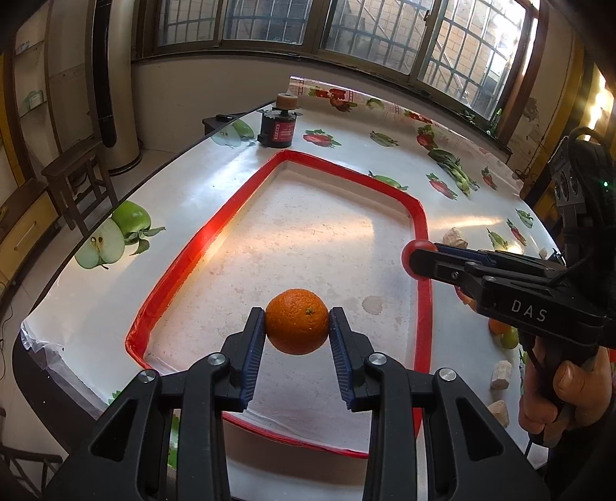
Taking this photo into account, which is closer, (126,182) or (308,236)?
(308,236)

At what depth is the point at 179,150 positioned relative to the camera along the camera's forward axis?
1659mm

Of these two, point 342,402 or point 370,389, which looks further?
point 342,402

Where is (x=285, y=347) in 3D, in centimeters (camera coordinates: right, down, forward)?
(-0.5, 4.8, 11.3)

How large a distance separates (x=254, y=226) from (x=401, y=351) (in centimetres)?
18.5

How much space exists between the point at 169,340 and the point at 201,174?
0.694 feet

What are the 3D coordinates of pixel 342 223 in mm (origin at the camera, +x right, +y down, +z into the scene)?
(53, -33, 267)

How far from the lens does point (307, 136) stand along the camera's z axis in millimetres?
427

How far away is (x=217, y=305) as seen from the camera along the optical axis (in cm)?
17.8

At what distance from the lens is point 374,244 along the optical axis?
25.6cm

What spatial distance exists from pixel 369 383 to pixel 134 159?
6.976 feet

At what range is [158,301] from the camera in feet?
0.487

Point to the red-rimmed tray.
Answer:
[422,234]

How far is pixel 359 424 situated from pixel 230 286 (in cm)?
15.0

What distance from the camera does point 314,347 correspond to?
114 millimetres

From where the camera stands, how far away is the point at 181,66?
3.643 feet

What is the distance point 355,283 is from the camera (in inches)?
8.53

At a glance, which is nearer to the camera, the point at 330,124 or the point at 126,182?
the point at 330,124
